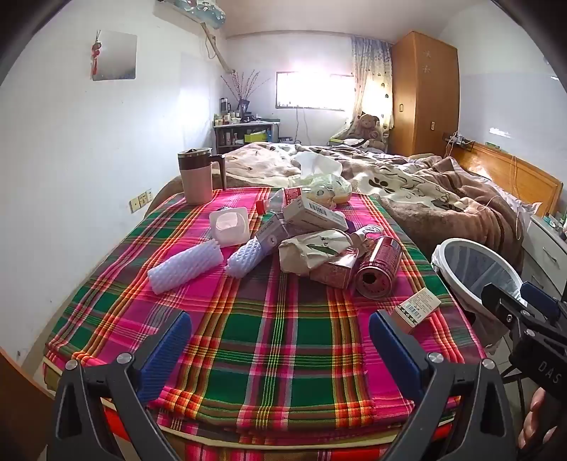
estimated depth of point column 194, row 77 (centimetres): 155
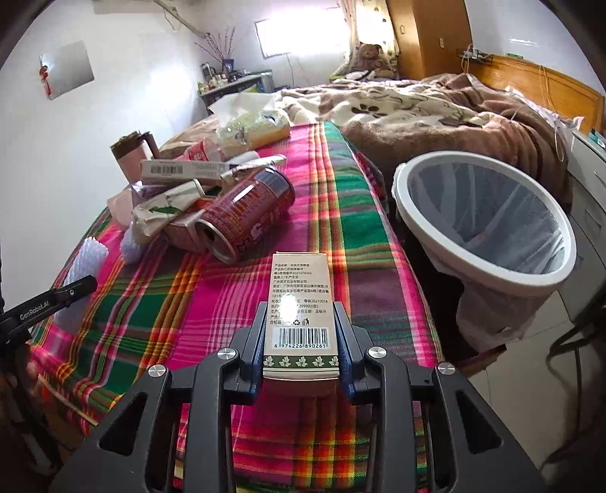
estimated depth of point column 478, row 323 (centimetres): 16
